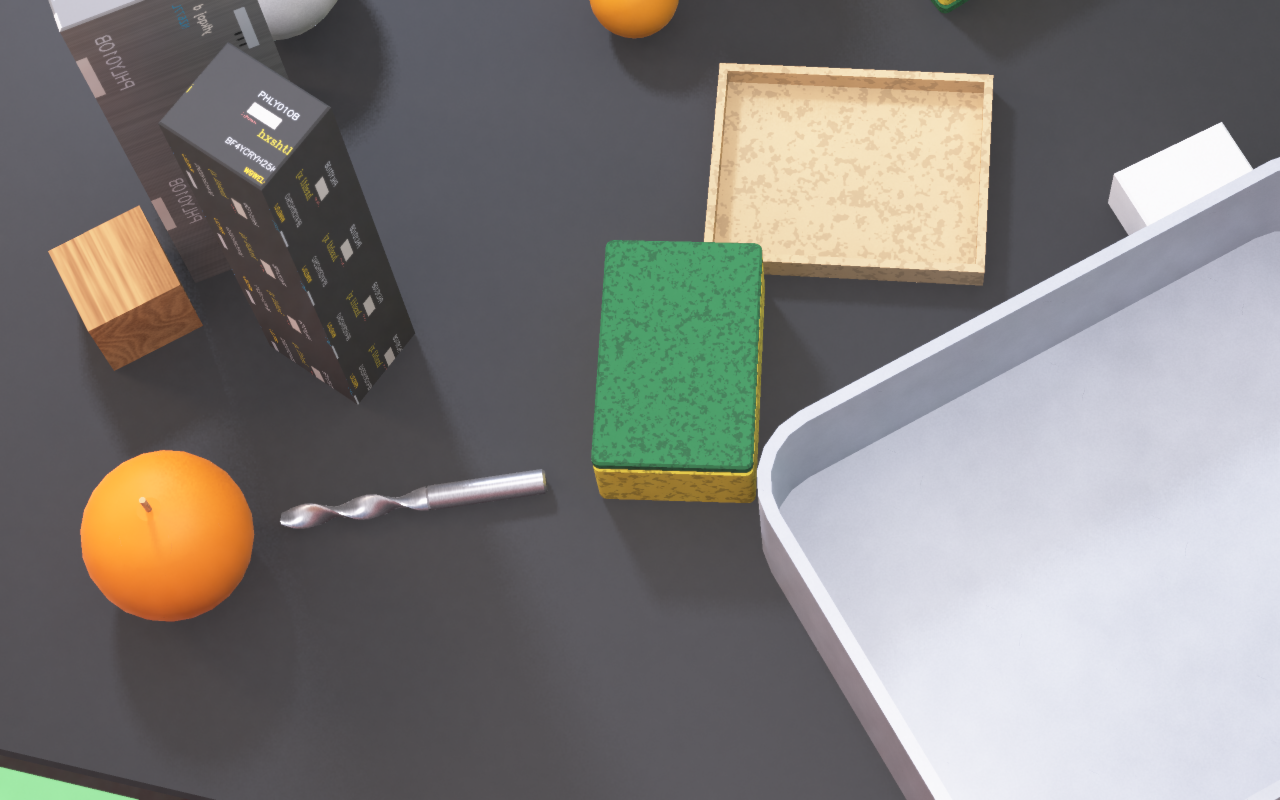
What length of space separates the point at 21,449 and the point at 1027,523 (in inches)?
16.11

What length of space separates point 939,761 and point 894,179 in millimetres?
248

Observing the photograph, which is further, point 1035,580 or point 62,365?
point 62,365

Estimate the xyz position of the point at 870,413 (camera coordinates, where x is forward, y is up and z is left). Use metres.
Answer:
(1.031, -0.005, -0.089)

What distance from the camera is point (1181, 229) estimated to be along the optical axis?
3.379 feet

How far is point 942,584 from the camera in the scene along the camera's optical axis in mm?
1038

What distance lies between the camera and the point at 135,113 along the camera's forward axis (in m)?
0.983

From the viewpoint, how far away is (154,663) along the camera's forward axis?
1052mm

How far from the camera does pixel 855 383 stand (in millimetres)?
1007

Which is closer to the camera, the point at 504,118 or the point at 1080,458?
the point at 1080,458

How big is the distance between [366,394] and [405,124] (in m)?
0.125

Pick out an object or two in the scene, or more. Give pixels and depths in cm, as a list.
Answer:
- cube (125,288): 106.9 cm

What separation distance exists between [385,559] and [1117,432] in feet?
0.969

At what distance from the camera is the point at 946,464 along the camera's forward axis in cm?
105.6

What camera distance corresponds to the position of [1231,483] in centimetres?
104.5

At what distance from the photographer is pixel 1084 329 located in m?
1.074

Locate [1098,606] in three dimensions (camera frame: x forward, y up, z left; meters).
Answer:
(1.030, -0.080, -0.177)
